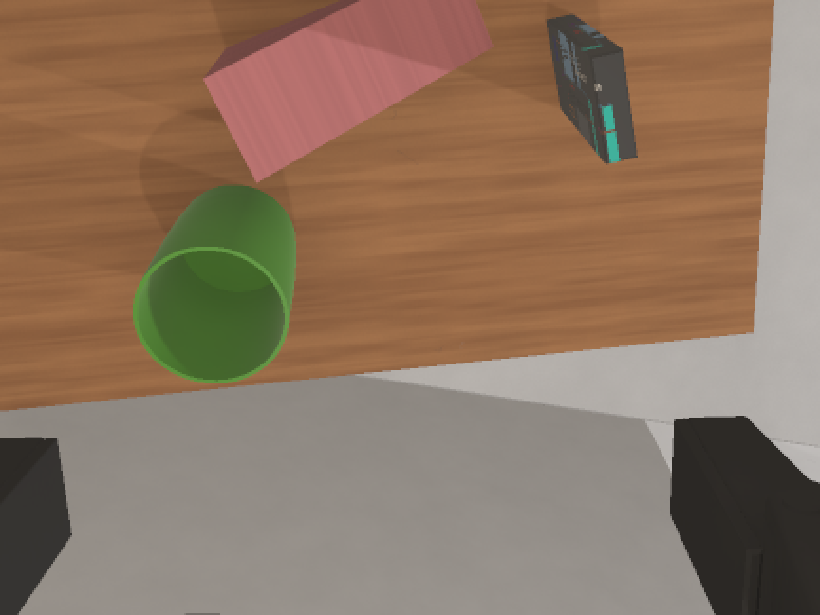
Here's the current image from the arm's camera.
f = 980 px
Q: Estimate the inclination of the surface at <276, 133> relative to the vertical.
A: roughly 58 deg
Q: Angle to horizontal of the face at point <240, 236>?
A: roughly 90 deg
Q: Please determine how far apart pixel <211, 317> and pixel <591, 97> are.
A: roughly 19.0 centimetres
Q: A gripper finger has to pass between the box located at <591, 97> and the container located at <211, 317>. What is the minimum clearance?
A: roughly 12.8 centimetres
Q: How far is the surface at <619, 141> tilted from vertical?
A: roughly 90 deg
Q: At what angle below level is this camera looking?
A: roughly 66 deg
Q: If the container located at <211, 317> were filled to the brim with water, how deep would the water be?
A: roughly 8.1 centimetres
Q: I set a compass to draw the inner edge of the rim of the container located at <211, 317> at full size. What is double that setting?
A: roughly 5.3 centimetres
